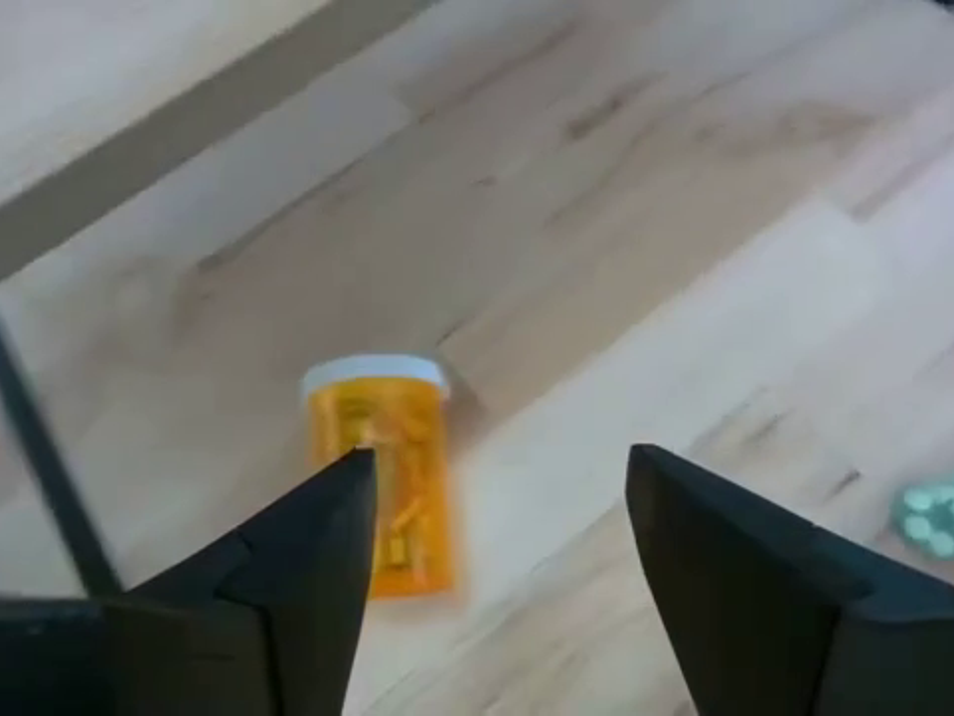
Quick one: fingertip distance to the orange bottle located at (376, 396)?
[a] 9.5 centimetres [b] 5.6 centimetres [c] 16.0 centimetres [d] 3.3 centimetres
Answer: a
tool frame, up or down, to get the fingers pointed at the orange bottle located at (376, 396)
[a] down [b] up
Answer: a
